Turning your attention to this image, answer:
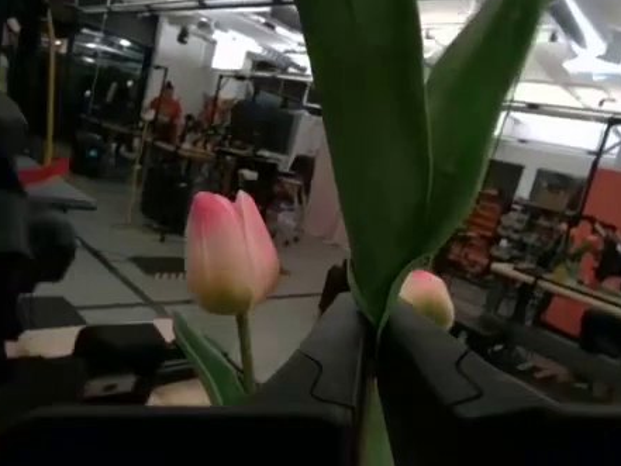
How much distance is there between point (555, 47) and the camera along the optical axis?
444.0 cm

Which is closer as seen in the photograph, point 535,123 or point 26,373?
point 26,373

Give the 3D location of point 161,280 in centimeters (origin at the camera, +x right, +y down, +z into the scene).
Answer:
(-105.2, 33.8, 326.5)

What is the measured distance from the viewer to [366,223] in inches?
3.41

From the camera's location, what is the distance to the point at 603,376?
7.703 ft

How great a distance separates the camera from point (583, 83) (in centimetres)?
467.9

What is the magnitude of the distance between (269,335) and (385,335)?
108.77 inches

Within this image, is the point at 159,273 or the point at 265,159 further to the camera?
the point at 265,159

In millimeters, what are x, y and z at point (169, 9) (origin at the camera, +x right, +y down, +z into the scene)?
(-1531, -2440, 5002)

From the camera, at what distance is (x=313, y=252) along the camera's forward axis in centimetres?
507.6

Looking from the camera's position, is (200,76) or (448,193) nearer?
(448,193)

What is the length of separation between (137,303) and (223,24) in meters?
3.650

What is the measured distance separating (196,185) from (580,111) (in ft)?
13.517

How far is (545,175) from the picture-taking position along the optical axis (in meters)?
4.862

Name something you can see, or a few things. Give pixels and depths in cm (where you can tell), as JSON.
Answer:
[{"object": "green tulip stem", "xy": [368, 161], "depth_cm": 8.4}, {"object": "pink bud", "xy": [230, 252]}]

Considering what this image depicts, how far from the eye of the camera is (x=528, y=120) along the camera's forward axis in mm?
5088

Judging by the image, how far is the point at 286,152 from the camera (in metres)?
4.907

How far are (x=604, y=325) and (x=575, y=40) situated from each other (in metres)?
2.718
